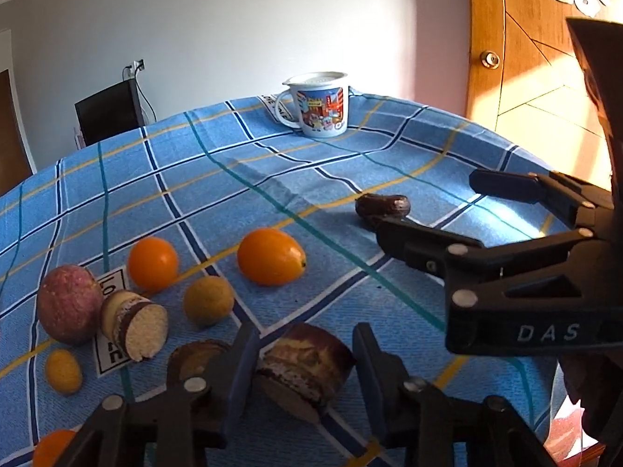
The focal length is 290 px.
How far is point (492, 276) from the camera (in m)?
0.08
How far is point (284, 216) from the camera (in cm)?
22.9
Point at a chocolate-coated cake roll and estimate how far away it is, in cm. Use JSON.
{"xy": [306, 371], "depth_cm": 9.6}
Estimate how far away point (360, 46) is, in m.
0.85
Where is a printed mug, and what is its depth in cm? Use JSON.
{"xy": [320, 104], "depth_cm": 37.3}
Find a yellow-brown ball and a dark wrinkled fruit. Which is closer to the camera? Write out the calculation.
Yellow-brown ball: pixel (209, 300), depth ≈ 14.0 cm
Dark wrinkled fruit: pixel (383, 207), depth ≈ 19.9 cm
Compare the depths: 14.0 < 19.9
Answer: yellow-brown ball
